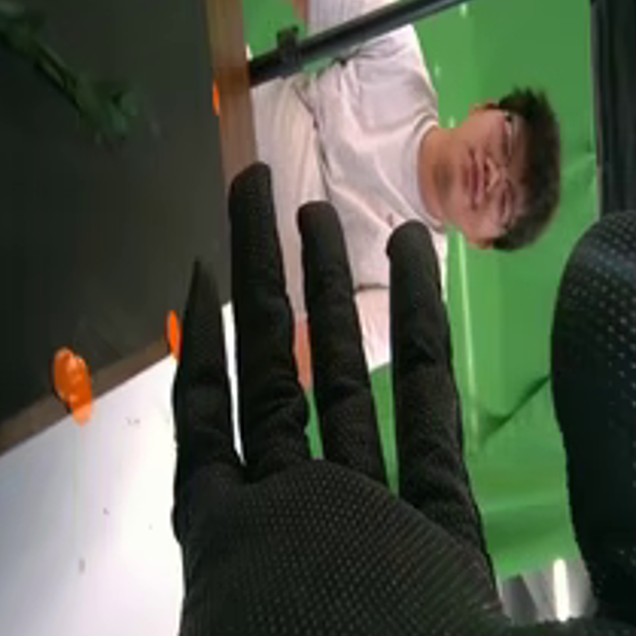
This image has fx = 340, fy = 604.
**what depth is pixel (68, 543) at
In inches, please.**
5.6 inches.

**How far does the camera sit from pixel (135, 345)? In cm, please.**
19.0 centimeters.

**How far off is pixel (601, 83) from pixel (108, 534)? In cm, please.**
254.2 centimeters.

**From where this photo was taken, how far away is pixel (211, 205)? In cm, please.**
29.6 centimeters.

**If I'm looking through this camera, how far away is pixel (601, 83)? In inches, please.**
74.4 inches.

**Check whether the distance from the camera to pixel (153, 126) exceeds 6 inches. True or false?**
True.

